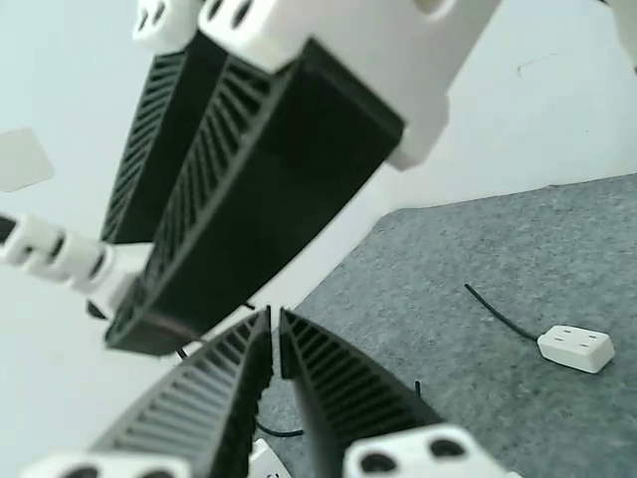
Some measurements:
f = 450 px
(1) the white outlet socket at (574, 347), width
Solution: 0.033 metres
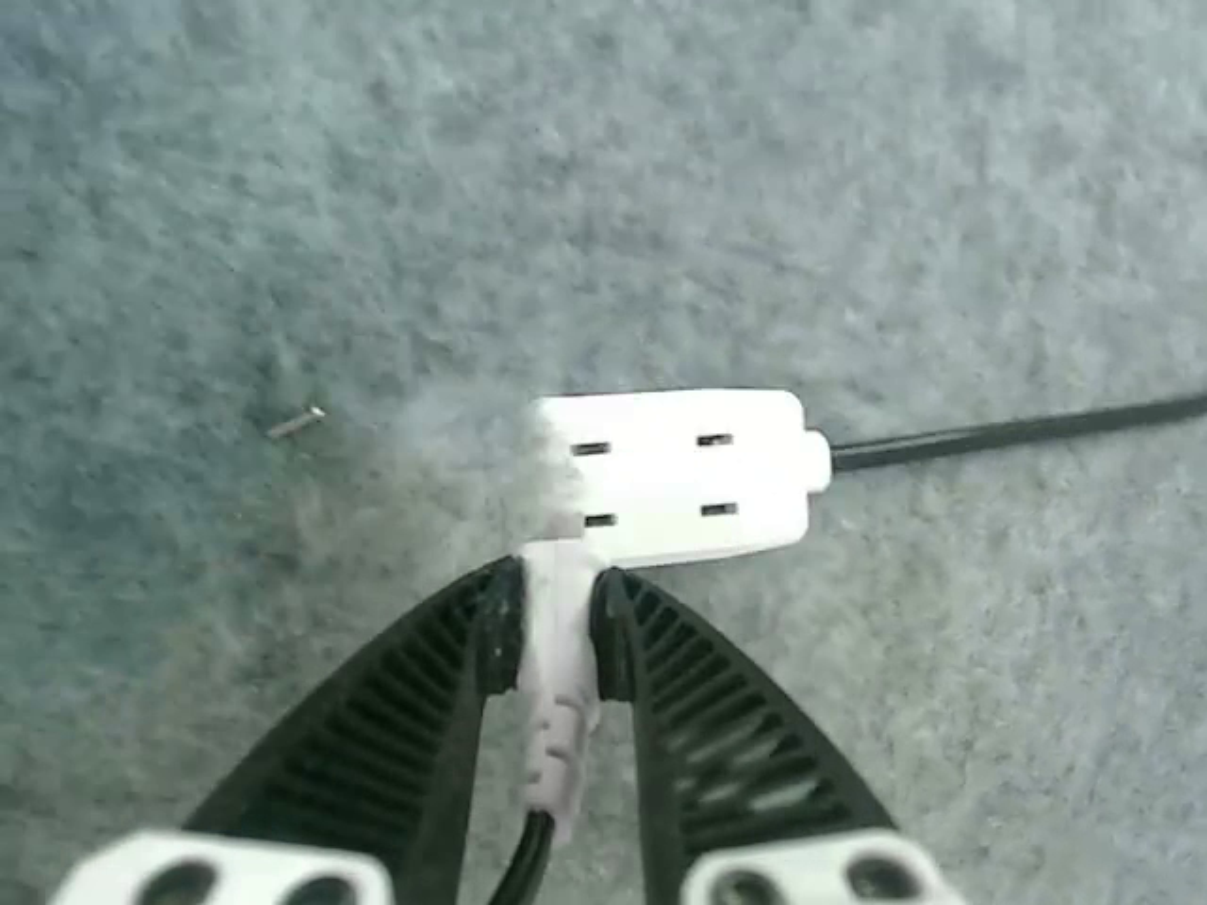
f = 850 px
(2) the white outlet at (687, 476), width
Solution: 0.031 metres
